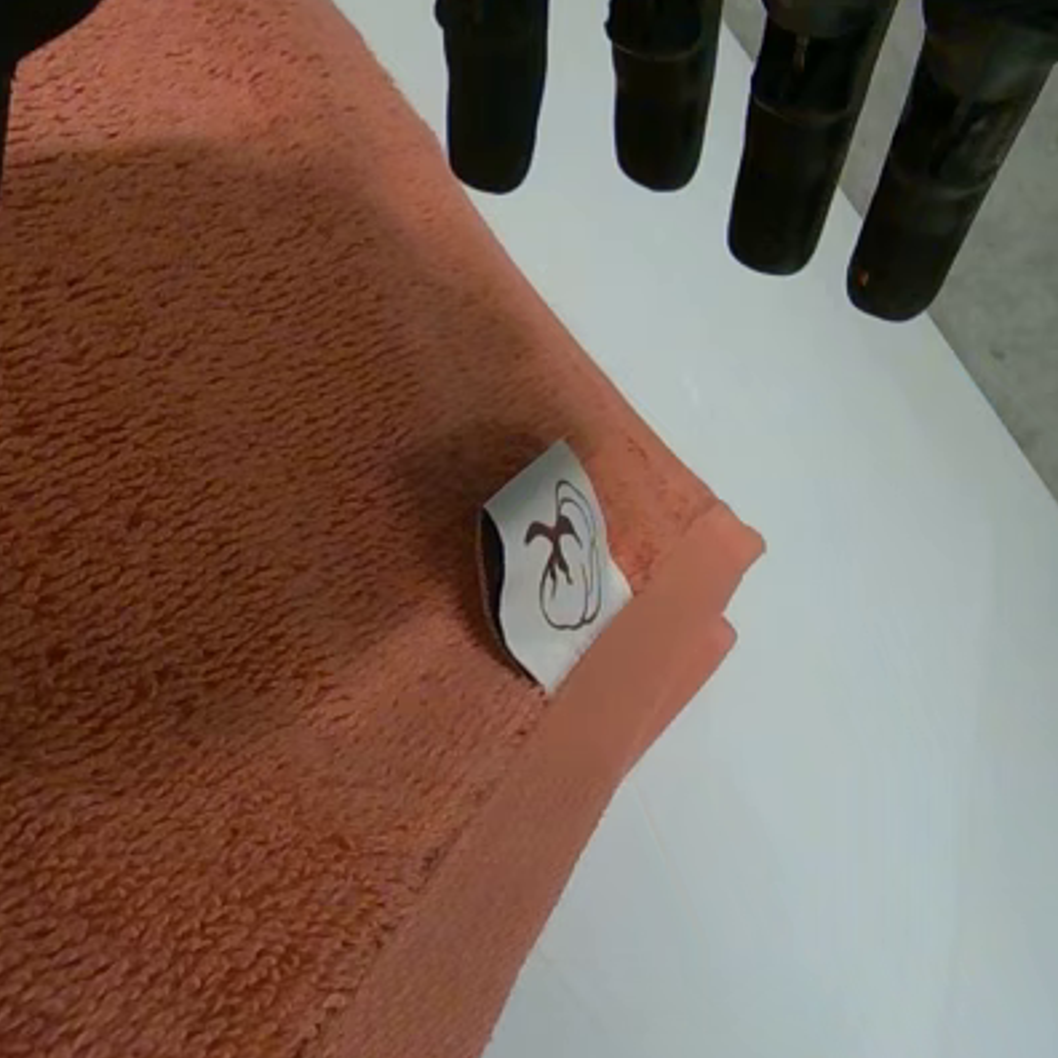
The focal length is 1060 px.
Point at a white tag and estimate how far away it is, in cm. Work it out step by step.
Pixel: (554, 578)
Edge pixels: (508, 485), (588, 645)
Span in pixels = √((588 - 508)² + (645 - 485)²) = 179 px
True span ≈ 3.3 cm
Depth = focal length × true span / span in pixels = 1060 × 3.3 / 179 = 19.5 cm
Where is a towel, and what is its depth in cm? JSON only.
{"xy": [132, 872], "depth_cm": 10.9}
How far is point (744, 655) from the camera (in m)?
0.249
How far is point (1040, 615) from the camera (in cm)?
46.8
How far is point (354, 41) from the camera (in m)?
0.229
